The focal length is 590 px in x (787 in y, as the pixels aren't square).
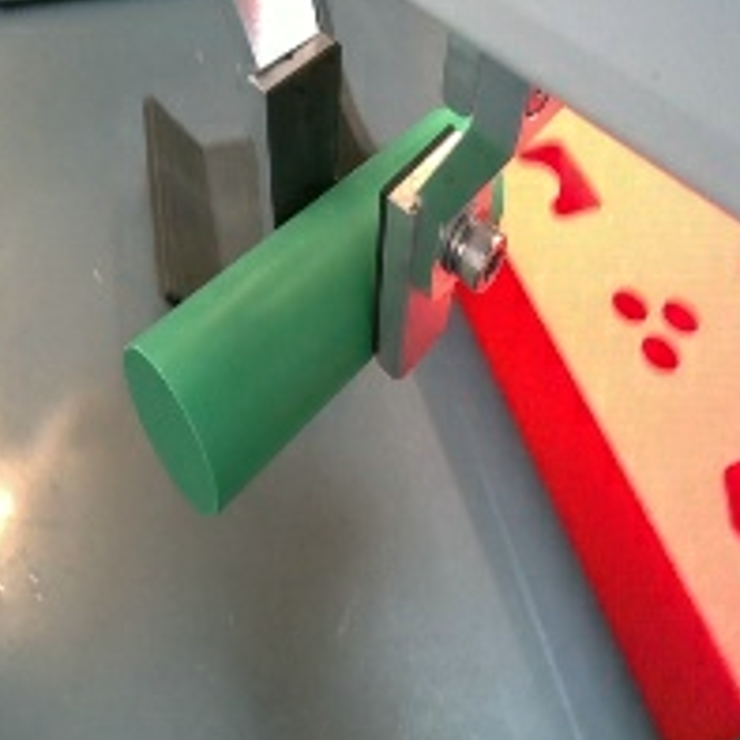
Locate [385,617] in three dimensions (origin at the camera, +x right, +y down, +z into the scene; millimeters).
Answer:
(6, 73, 230)

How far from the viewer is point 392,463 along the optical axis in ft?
0.868

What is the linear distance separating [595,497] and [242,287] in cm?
15.9

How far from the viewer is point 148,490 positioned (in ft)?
0.814

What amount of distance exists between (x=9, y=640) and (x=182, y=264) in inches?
5.52

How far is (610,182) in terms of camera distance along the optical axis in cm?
29.1

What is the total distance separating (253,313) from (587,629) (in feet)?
0.573

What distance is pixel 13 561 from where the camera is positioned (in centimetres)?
22.7

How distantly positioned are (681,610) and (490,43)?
176mm

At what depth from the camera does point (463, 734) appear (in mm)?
212

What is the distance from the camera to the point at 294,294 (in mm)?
138

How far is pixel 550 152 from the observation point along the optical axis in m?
0.306

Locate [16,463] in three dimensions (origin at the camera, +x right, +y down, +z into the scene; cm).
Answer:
(-15.8, 3.1, 24.9)

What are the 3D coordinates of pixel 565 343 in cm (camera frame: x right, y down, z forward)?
(7.7, -0.8, 23.9)

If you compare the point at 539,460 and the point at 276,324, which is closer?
the point at 276,324

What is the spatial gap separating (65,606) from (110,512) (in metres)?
0.034

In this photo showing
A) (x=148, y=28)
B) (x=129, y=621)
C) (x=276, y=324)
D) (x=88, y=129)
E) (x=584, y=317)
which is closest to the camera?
(x=276, y=324)

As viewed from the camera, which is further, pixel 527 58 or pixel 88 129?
pixel 88 129

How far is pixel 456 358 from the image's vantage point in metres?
0.297

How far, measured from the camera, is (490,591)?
239 millimetres

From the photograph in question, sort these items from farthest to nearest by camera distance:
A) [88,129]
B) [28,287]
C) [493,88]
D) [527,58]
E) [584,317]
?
1. [88,129]
2. [28,287]
3. [584,317]
4. [493,88]
5. [527,58]

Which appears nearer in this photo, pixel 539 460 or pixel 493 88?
pixel 493 88

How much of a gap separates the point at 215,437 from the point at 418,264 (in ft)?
0.172
